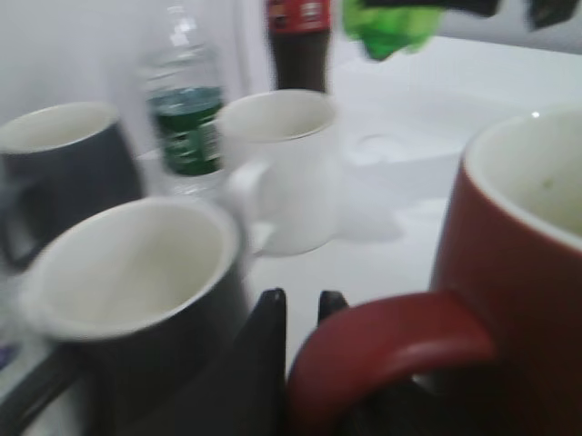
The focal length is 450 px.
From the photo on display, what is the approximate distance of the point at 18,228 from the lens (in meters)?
0.27

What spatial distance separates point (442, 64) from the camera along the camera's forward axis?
0.63m

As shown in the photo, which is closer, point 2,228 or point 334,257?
point 2,228

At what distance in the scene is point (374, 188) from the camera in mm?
373

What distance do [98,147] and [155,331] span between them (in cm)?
17.7

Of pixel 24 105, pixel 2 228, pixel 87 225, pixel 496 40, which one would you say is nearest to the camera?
pixel 87 225

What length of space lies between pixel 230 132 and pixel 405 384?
22.3cm

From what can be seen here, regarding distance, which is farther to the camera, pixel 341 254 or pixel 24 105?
pixel 24 105

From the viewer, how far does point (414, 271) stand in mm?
286

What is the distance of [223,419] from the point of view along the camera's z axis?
6.4cm

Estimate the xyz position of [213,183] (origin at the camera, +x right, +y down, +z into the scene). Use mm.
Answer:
(-62, -15, 356)

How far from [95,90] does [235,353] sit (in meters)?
0.38

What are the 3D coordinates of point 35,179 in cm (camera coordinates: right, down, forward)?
(-15.7, -1.5, 27.8)

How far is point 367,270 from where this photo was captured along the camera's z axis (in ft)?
0.95

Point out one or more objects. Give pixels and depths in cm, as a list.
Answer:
- cola bottle (299,41): 37.7 cm

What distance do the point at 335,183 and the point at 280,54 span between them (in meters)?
0.15

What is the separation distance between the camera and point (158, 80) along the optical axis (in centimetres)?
32.3

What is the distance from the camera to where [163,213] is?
21.6 centimetres
